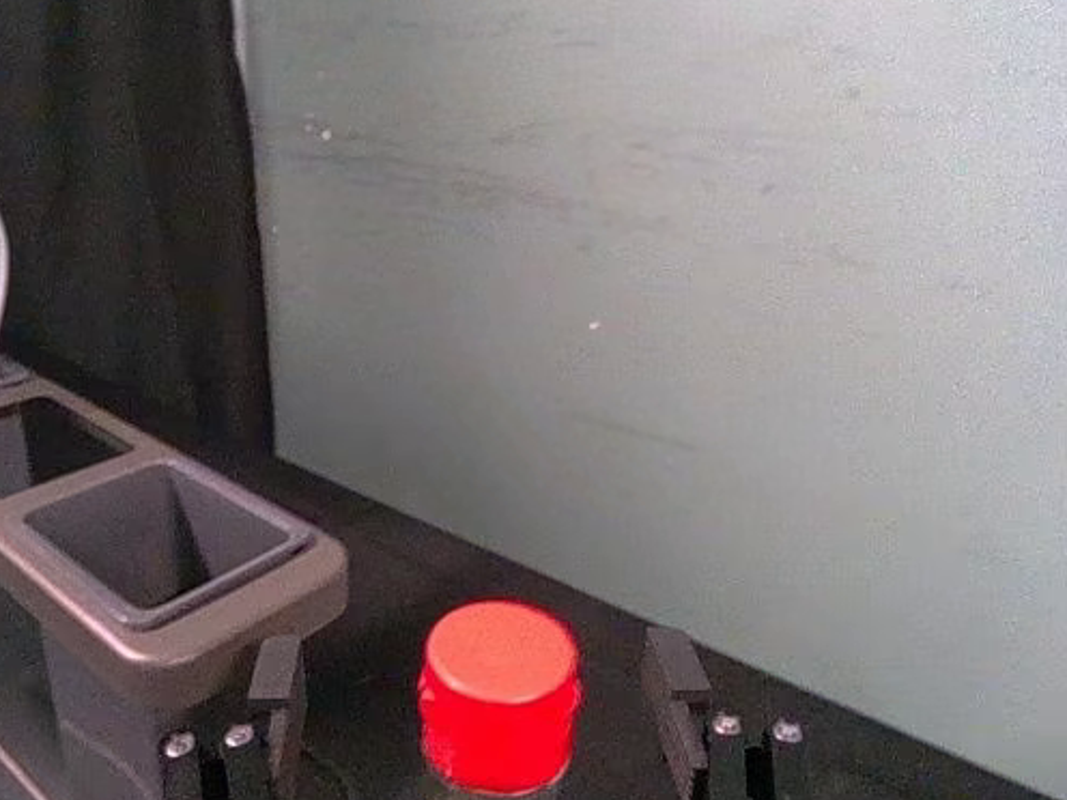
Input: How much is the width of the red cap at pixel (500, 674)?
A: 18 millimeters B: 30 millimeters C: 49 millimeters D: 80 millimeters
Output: B: 30 millimeters
